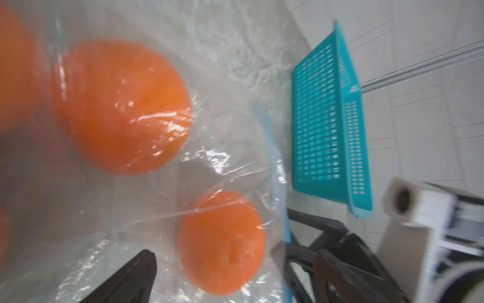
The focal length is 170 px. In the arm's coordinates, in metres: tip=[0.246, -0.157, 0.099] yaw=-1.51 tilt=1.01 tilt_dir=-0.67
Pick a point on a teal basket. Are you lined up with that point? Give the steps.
Teal basket: at (331, 169)
Spot straight below the gripper: (166, 234)
Offset right in the image ~ 0.241 m
Offset up in the image ~ 0.073 m
Image right, in the arm's axes = (cos(yaw), sin(yaw)) = (cos(-1.51), sin(-1.51)) = (0.061, -0.998)
Image up, in the arm's axes = (-sin(yaw), cos(yaw)) = (0.998, 0.061)
Move = offset right * image right + offset up * image up = 0.241 * (0.061, -0.998) + 0.073 * (0.998, 0.061) = (0.088, -0.236) m
Goal = tip + move = (0.246, -0.157) + (0.088, -0.236) = (0.334, -0.393) m
Distance to move = sqrt(0.088**2 + (-0.236)**2) = 0.252 m
Lined up (within 0.02 m)? 0.252 >= 0.02, so no
